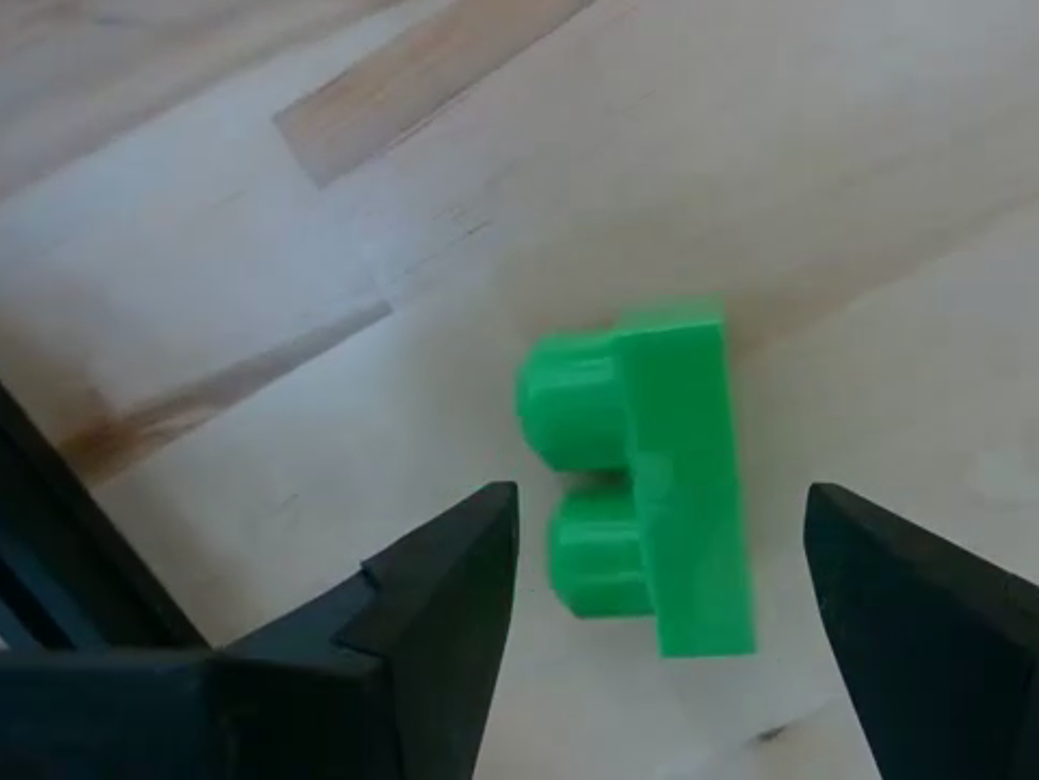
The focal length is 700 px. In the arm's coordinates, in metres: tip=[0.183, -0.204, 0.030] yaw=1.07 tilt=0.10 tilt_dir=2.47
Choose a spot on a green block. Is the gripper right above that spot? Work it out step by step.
Green block: pixel (648, 482)
Going straight down, the gripper lands at: (665, 483)
Gap right in the image ≈ -0.002 m
Gap up in the image ≈ 0.000 m
Image right, in the arm's axes = (cos(yaw), sin(yaw)) = (cos(1.07), sin(1.07)) = (0.480, 0.877)
Image up, in the arm's axes = (-sin(yaw), cos(yaw)) = (-0.877, 0.480)
Move = gap right * image right + gap up * image up = -0.002 * (0.480, 0.877) + 0.000 * (-0.877, 0.480) = (-0.001, -0.002) m
Goal = tip + move = (0.183, -0.204) + (-0.001, -0.002) = (0.182, -0.206) m
Distance to move = sqrt((-0.001)^2 + (-0.002)^2) = 0.002 m
Lined up (within 0.02 m)? 0.002 < 0.02, so yes
